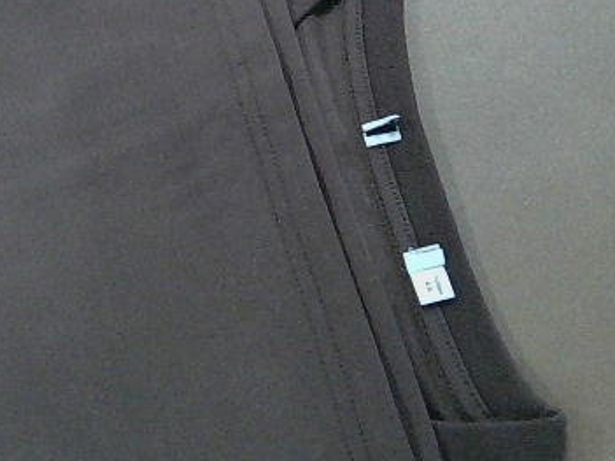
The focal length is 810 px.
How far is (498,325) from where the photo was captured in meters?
0.283

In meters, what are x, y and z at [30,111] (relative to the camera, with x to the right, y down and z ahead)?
(-0.119, -0.051, 0.337)

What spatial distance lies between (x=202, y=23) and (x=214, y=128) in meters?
0.046

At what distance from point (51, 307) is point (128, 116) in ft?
0.273

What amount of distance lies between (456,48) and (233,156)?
9.2cm

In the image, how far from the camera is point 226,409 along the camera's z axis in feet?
0.971

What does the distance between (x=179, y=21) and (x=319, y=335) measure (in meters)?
0.140

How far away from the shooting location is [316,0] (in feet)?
1.029

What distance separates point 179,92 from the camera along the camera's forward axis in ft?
1.052

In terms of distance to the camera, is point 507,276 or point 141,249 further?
point 141,249

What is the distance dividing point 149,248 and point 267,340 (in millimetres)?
59

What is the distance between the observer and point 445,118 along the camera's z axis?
0.297 metres

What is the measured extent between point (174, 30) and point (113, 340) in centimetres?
12.8

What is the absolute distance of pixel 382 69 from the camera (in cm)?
30.4

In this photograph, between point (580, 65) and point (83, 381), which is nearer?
point (580, 65)

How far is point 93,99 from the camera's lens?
33.0 cm

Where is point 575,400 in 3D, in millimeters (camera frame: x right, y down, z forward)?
(84, 53, 274)

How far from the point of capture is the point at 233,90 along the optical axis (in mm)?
315

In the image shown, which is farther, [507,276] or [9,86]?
[9,86]

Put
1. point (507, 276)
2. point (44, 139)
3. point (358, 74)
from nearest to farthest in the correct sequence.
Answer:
point (507, 276) < point (358, 74) < point (44, 139)

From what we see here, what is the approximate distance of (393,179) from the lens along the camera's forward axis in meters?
0.296

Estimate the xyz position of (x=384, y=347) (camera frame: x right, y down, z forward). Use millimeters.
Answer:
(26, 40, 286)

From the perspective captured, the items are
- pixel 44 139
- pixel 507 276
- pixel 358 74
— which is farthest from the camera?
pixel 44 139
